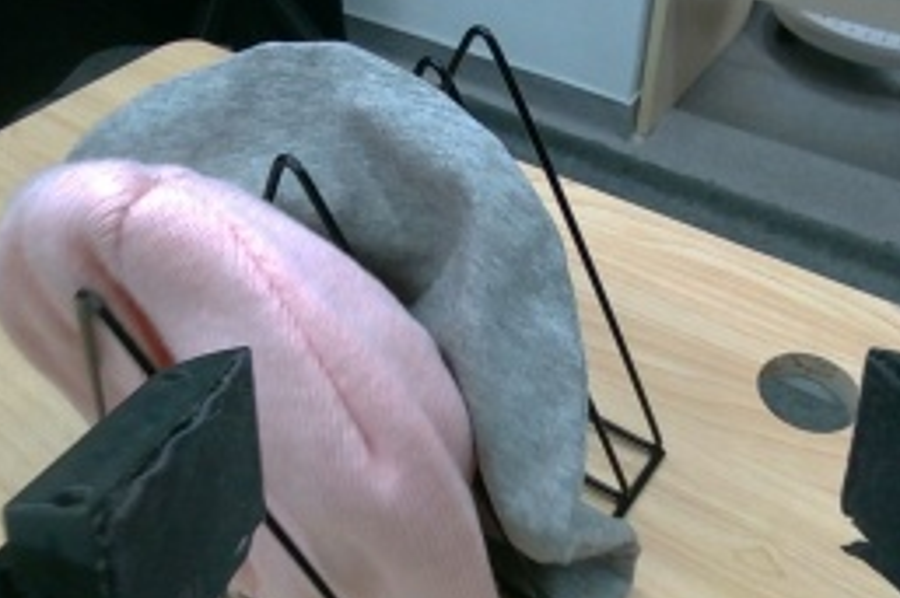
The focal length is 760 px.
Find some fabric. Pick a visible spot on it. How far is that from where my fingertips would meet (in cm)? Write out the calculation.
Where the fingertips would meet: at (549, 383), depth ~ 11.2 cm
Fabric: at (215, 278), depth ~ 16.5 cm
Forward = object depth - fingertip depth = 16.5 - 11.2 = 5.3 cm
Right of the fingertips ~ -6.8 cm
Down from the fingertips ~ -2.0 cm
Straight-line distance = sqrt(forward**2 + right**2 + down**2) = sqrt(5.3**2 + (-6.8)**2 + (-2.0)**2) = 8.9 cm
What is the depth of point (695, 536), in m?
0.321
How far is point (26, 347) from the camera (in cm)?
21.2
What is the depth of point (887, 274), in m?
1.261
